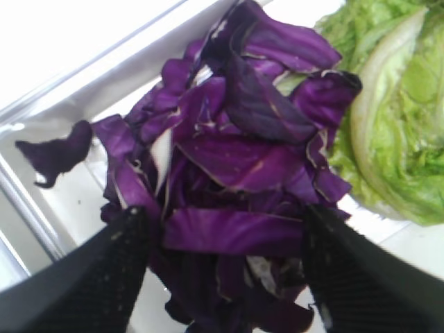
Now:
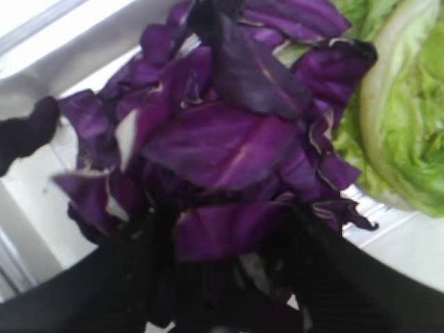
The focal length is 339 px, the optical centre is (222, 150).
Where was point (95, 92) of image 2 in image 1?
[122, 116]
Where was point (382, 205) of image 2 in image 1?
[377, 215]
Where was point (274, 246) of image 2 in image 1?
[276, 250]
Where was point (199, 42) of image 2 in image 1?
[211, 73]
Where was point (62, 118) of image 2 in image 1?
[94, 139]
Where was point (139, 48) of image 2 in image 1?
[159, 78]
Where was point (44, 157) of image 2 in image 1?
[78, 173]
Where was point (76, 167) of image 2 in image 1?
[105, 181]
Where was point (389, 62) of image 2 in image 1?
[374, 90]
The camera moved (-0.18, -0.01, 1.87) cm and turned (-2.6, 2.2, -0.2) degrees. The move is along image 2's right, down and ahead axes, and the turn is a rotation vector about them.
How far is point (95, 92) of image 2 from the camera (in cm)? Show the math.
In image 1: (122, 116)
Lens distortion: small
Without the rotation = (122, 116) rotated by (2.6, -2.2, 0.2) degrees = (107, 99)
Parallax in x = 107 − 95 = 12 px
Pixels from centre = 107 − 222 = -115 px
Depth = (focal length × move right − pixels from centre × move ahead) / parallax = (339 × (-0.18) − (-115) × 1.87) / 12 = (-61.02 − (-215.05)) / 12 = 154.03 / 12 = 12.8 cm
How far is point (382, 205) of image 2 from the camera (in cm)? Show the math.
In image 1: (377, 215)
Lens distortion: small
Without the rotation = (377, 215) rotated by (2.6, -2.2, 0.2) degrees = (360, 199)
Parallax in x = 360 − 382 = -22 px
Pixels from centre = 360 − 222 = 138 px
Depth = (focal length × move right − pixels from centre × move ahead) / parallax = (339 × (-0.18) − 138 × 1.87) / (-22) = (-61.02 − 258.06) / (-22) = -319.08 / (-22) = 14.5 cm
